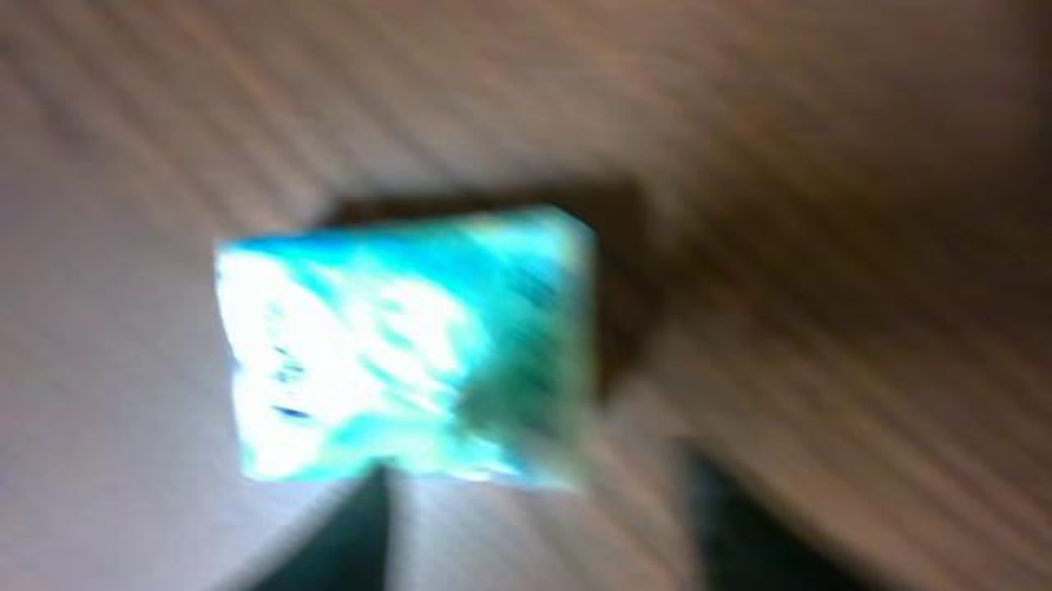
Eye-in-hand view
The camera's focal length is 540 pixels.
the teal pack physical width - 5.0 cm.
